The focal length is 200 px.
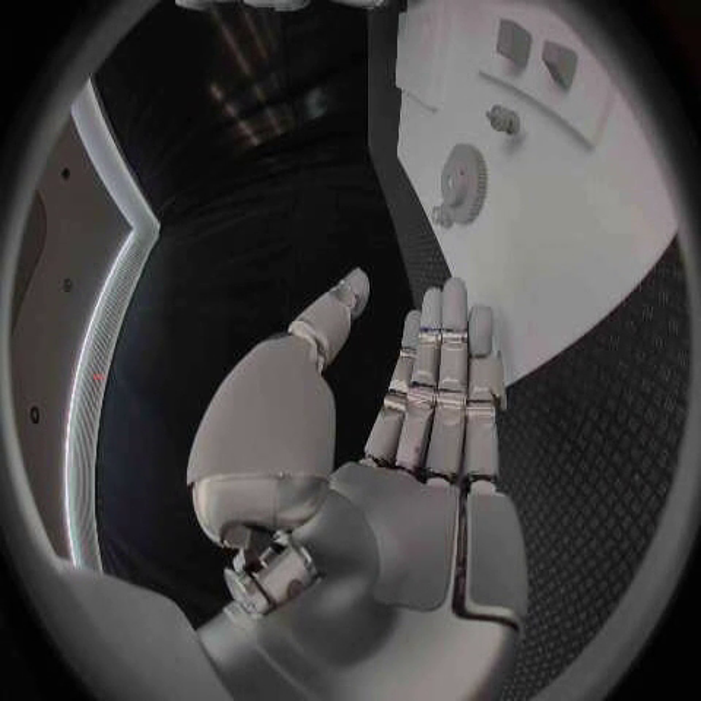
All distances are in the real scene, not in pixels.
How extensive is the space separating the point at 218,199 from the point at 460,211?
63.99 inches

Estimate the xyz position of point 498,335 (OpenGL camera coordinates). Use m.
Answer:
(0.123, 0.011, -0.144)

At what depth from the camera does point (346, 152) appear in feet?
3.527

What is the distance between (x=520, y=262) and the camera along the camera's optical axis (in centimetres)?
10.7

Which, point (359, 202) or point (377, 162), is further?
point (359, 202)

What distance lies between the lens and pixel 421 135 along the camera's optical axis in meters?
0.197

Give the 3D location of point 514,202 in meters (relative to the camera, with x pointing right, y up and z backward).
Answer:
(0.112, 0.083, -0.097)

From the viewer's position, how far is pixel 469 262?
17.1cm

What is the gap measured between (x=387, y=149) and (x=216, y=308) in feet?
2.688

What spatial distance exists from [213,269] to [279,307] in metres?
0.495

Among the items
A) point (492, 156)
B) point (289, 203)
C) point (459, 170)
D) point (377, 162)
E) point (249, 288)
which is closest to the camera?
point (492, 156)

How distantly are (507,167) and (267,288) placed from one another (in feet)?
2.766

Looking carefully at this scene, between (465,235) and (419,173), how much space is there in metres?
0.128

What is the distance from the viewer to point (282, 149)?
100.5 centimetres

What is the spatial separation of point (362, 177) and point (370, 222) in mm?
399

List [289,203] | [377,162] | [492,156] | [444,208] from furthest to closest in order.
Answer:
[289,203] → [377,162] → [444,208] → [492,156]

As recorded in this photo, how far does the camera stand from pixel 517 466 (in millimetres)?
125

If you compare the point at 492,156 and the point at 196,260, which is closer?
the point at 492,156

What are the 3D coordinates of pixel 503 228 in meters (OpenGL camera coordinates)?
(0.114, 0.075, -0.116)

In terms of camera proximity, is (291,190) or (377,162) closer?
(377,162)

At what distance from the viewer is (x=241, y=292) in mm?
787

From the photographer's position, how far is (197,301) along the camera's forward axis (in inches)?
31.15

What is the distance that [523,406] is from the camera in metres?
0.122
